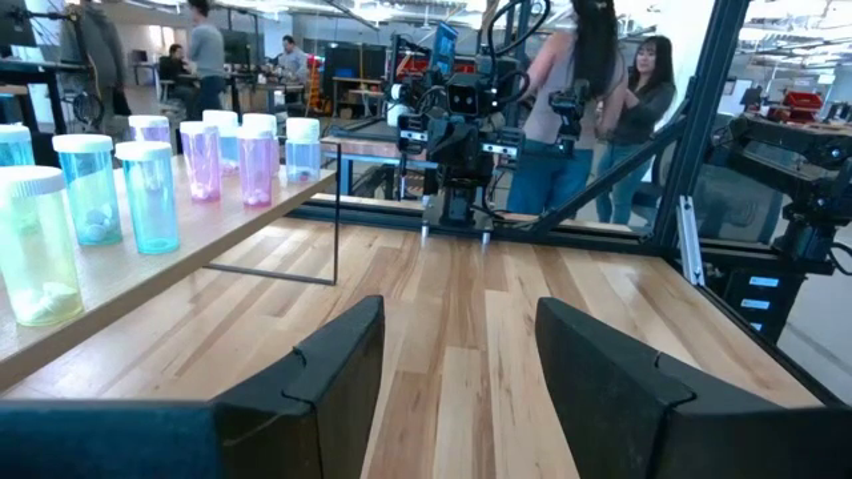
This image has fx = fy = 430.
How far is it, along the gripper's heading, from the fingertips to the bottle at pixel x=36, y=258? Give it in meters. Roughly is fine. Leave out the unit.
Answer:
0.06
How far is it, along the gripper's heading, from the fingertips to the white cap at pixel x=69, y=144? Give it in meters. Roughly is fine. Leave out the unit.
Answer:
0.14
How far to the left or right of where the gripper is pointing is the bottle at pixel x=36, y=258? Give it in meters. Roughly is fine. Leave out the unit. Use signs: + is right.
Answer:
-0.17
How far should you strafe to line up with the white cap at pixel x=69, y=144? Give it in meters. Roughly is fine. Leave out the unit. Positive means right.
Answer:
-0.21
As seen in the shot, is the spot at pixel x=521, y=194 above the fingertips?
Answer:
yes
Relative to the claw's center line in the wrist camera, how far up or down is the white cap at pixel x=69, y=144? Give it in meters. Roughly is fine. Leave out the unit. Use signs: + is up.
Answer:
0.03
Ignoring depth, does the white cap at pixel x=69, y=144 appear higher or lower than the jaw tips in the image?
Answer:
higher
